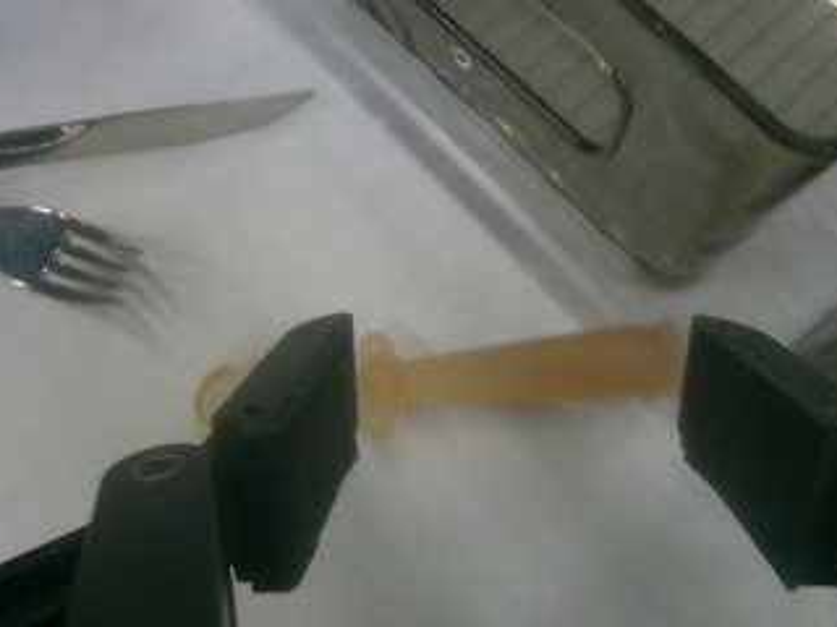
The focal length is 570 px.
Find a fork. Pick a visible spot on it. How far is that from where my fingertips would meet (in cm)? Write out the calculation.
Where the fingertips would meet: pixel (511, 357), depth: about 11.2 cm
Fork: pixel (53, 254), depth: about 16.5 cm
Forward = object depth - fingertip depth = 16.5 - 11.2 = 5.3 cm
Right of the fingertips: about -13.0 cm
Down from the fingertips: about -2.6 cm
Distance = sqrt(forward^2 + right^2 + down^2) = sqrt(5.3^2 + (-13.0)^2 + (-2.6)^2) = 14.3 cm
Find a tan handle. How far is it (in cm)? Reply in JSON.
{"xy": [613, 361], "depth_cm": 14.0}
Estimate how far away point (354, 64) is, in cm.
17.9
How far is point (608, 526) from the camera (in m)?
0.144
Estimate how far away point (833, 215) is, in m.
0.161
